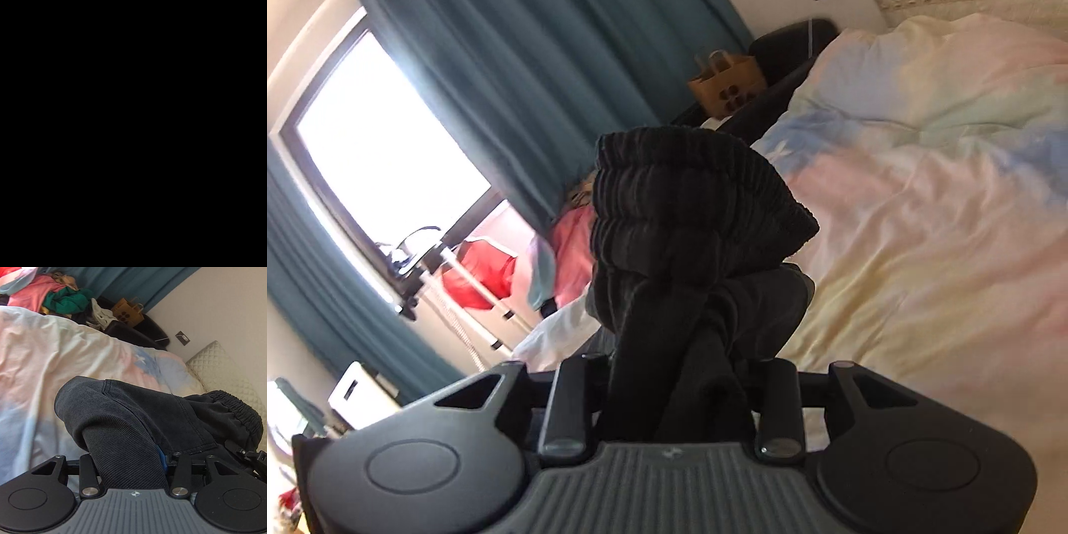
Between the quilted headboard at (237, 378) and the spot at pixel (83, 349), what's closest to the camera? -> The spot at pixel (83, 349)
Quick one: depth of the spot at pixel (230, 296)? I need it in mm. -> 1075 millimetres
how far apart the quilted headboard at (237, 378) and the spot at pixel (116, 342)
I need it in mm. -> 969 millimetres
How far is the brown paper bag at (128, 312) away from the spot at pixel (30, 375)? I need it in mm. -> 1405 millimetres
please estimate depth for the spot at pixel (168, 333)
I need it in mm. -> 1588 millimetres
